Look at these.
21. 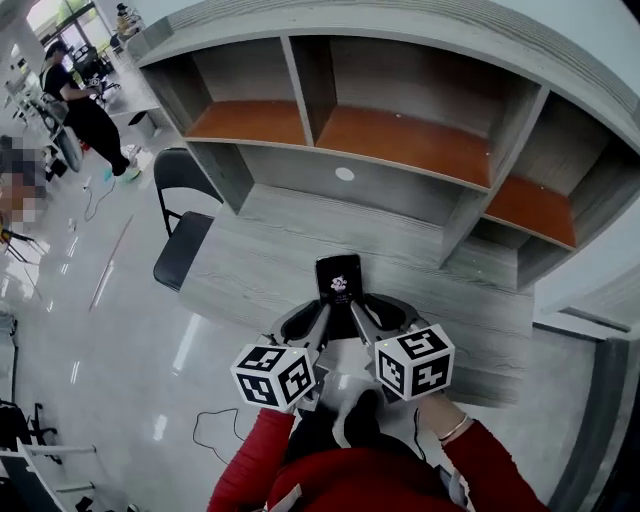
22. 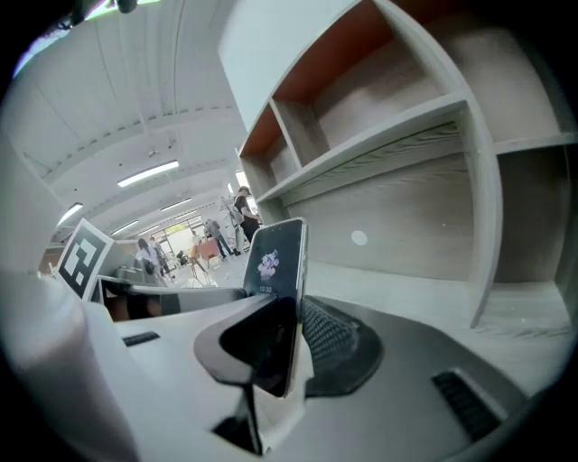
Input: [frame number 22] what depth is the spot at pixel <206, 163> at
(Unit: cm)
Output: 309.7cm
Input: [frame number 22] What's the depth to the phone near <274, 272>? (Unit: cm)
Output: 12.8cm
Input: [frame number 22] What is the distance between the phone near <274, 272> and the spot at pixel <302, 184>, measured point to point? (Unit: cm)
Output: 38.3cm
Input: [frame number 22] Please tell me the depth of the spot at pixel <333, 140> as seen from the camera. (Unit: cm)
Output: 32.3cm
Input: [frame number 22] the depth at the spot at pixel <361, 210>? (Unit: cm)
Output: 34.4cm
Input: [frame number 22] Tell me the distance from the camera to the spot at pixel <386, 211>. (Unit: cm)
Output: 29.2cm
